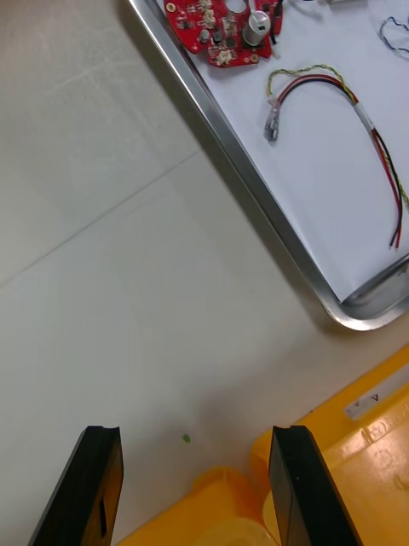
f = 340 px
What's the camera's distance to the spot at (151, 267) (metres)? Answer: About 0.265 metres.
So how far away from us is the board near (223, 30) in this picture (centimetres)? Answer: About 24.4 centimetres.
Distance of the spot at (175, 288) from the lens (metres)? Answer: About 0.269 metres.
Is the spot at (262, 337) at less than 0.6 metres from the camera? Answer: Yes.
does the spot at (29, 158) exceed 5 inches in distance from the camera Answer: Yes.
